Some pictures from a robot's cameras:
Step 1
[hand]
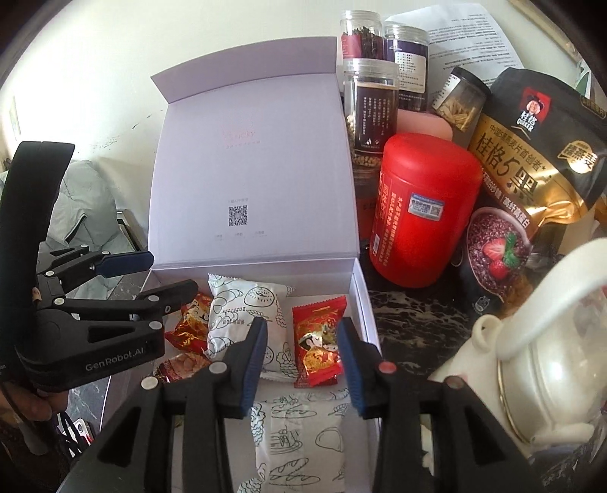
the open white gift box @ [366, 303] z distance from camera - 18.3 cm
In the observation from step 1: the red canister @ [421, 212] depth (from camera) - 17.8 cm
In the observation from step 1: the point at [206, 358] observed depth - 19.0 cm
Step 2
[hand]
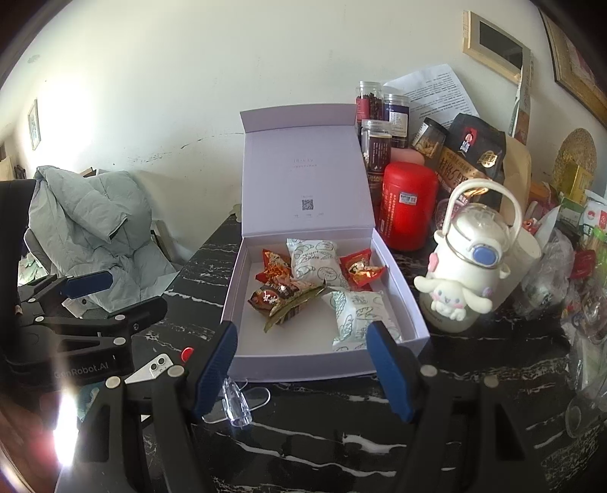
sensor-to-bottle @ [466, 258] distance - 20.2 cm
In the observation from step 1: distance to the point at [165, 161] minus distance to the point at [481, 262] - 3.6 cm
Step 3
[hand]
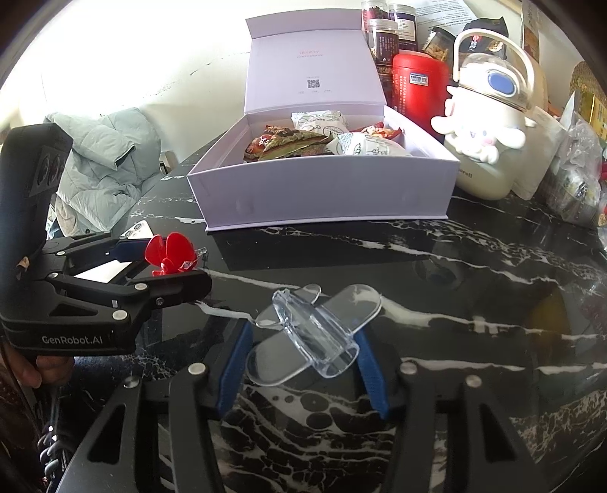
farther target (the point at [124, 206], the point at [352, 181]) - the point at [124, 206]
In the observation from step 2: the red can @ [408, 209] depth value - 35.8 cm
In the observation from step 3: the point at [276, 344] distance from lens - 11.2 cm
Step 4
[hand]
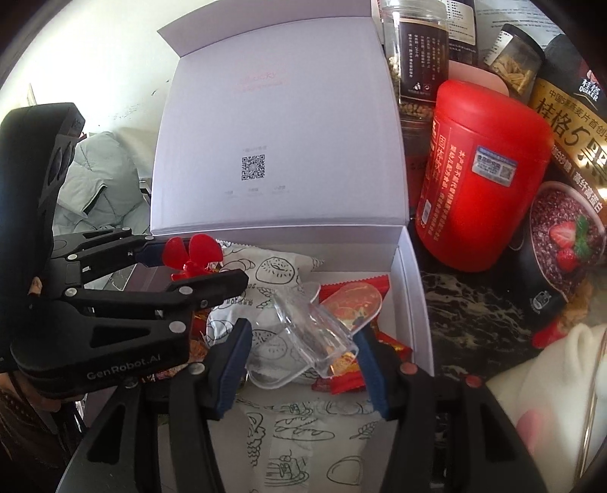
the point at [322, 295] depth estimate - 16.4 cm
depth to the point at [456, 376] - 13.1 cm
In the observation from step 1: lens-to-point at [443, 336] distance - 20.5 cm
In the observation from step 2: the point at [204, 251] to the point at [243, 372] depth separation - 23.3 cm
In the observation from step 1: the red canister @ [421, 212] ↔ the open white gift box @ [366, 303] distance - 9.1 cm
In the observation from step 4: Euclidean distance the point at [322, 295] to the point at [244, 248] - 6.7 cm
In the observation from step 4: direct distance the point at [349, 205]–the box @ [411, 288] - 6.8 cm
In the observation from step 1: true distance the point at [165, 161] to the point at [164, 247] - 10.3 cm
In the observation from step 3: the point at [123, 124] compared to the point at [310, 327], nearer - the point at [310, 327]
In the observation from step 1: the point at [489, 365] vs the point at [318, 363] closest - the point at [489, 365]
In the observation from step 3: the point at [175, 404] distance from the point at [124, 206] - 76.8 cm
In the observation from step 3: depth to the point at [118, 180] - 57.7 cm
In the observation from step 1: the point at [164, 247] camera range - 21.9 cm
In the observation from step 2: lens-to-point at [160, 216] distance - 80.7 cm
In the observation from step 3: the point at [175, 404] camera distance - 5.4 cm
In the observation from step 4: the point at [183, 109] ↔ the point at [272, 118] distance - 10.4 cm
